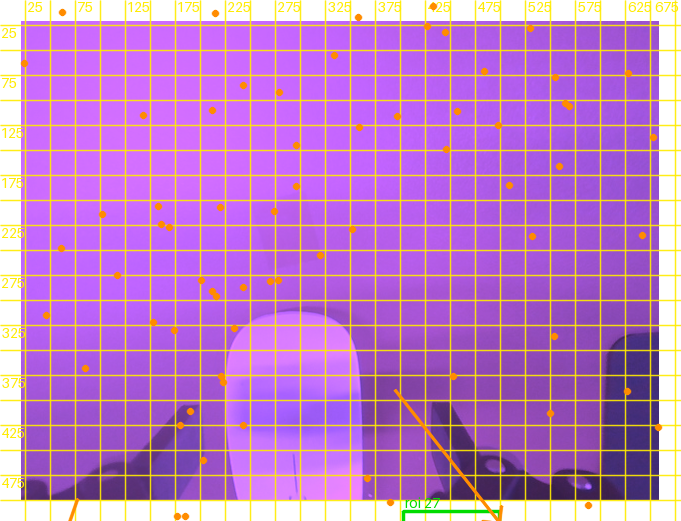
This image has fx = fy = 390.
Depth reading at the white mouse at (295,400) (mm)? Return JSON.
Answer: {"answer_mm": 164}
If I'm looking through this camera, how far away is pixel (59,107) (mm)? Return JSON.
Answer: {"answer_mm": 162}
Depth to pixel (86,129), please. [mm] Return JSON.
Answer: {"answer_mm": 163}
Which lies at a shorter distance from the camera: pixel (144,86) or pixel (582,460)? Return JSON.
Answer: {"answer": "pixel (144,86)"}
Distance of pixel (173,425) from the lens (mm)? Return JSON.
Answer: {"answer_mm": 132}
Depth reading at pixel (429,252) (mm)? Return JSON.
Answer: {"answer_mm": 169}
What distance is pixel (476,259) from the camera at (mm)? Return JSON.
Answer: {"answer_mm": 169}
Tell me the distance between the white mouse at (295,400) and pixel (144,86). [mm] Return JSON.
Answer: {"answer_mm": 146}
